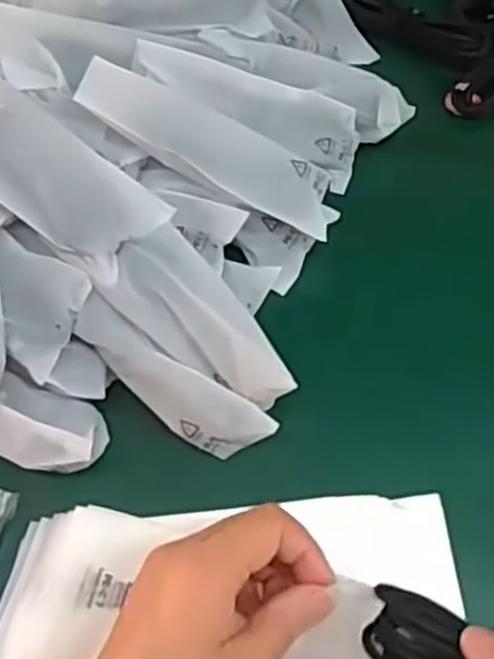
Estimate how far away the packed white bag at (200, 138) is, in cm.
42.9
